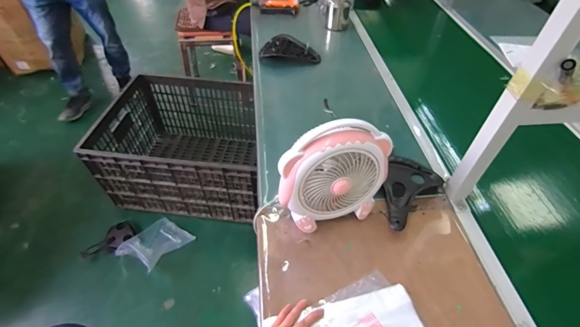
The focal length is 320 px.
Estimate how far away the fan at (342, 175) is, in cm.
70.5
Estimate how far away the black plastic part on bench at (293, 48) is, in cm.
134.8
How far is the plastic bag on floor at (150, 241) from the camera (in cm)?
150.5
